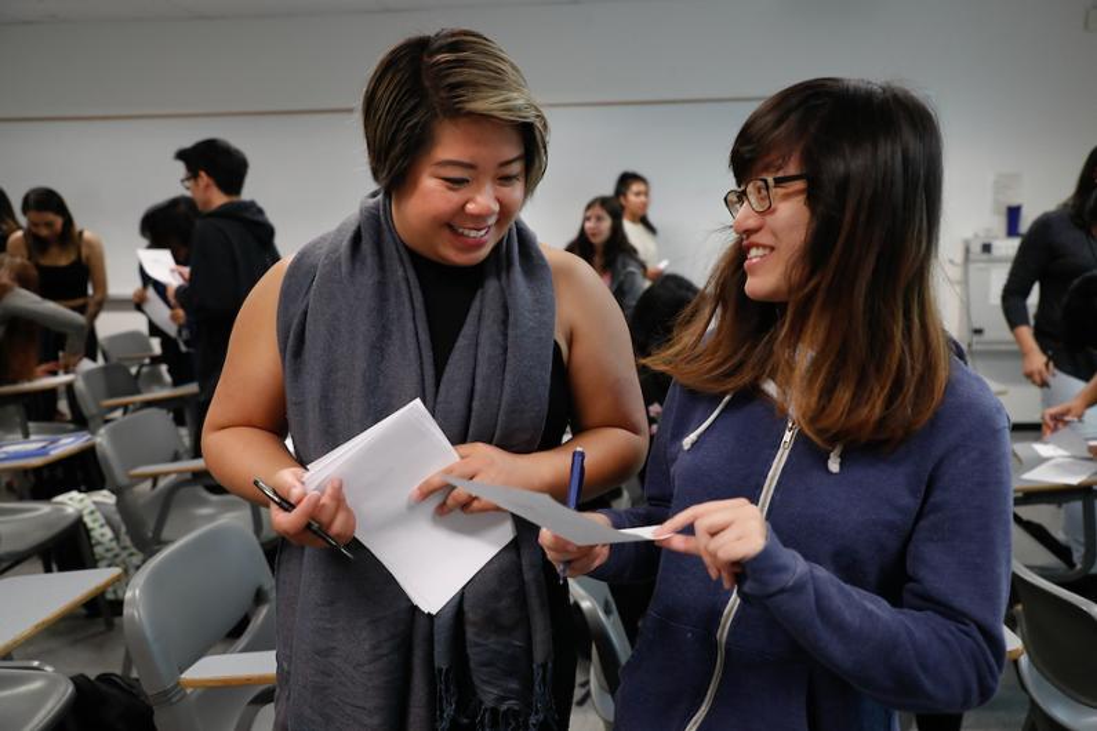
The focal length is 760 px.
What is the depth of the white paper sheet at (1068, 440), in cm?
245.7
